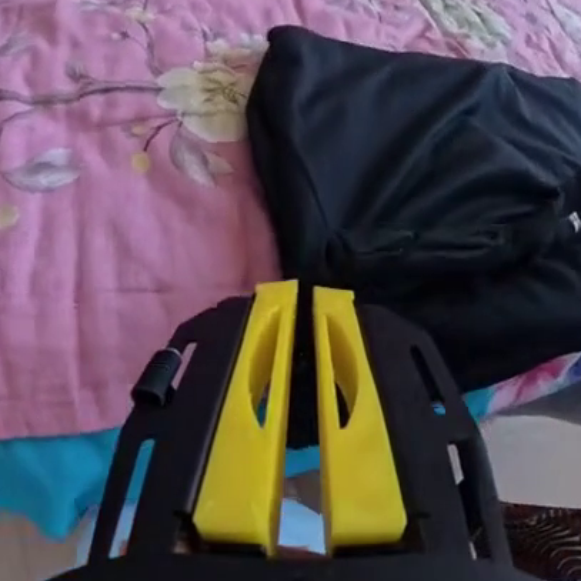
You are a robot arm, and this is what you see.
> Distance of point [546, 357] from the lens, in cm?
32.8 cm
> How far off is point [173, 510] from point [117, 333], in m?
0.186 m
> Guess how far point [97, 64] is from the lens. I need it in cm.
27.6 cm
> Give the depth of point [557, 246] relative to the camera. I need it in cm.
30.4 cm
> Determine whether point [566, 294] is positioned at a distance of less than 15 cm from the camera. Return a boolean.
False
